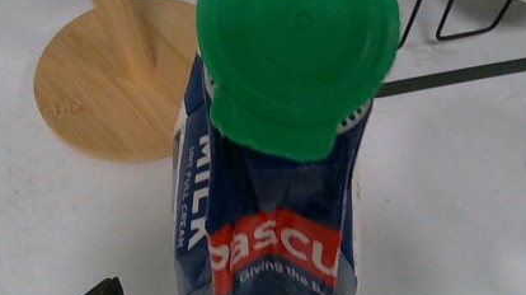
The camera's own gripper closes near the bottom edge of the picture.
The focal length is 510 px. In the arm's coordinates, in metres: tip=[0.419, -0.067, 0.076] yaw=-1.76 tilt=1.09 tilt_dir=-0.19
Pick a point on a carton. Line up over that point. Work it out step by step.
Carton: at (276, 195)
Spot straight below the gripper: (318, 288)
Gap right in the image ≈ -0.010 m
Gap up in the image ≈ 0.009 m
Image right, in the arm's axes = (cos(yaw), sin(yaw)) = (cos(-1.76), sin(-1.76)) = (-0.188, -0.982)
Image up, in the arm's axes = (-sin(yaw), cos(yaw)) = (0.982, -0.188)
Move = gap right × image right + gap up × image up = -0.010 × (-0.188, -0.982) + 0.009 × (0.982, -0.188) = (0.011, 0.008) m
New position = tip + move = (0.419, -0.067) + (0.011, 0.008) = (0.430, -0.059) m
Distance to move = √(0.011² + 0.008²) = 0.014 m
Lined up to begin with (within 0.02 m)? 0.014 < 0.02, so yes
